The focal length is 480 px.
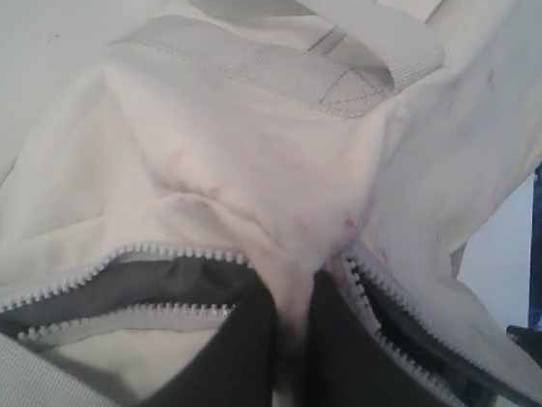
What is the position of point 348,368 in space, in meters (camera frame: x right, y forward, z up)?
(0.013, 0.079, -0.026)

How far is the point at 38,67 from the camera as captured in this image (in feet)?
0.691

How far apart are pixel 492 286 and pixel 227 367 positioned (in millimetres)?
624

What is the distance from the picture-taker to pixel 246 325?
0.090 metres

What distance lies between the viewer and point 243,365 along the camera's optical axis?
7.8 cm

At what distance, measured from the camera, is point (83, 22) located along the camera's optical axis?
0.735 ft

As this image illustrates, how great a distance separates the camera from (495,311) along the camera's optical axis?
2.075 feet

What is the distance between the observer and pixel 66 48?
0.717ft

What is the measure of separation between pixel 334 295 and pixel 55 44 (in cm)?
18.2

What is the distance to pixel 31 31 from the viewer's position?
208 mm

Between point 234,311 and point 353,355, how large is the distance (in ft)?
0.083

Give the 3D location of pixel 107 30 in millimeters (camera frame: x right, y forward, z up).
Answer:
(-80, 233, 84)

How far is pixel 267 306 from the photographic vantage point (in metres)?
0.101

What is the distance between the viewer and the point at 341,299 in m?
0.100

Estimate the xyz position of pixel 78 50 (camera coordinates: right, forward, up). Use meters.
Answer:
(-0.089, 0.222, 0.071)
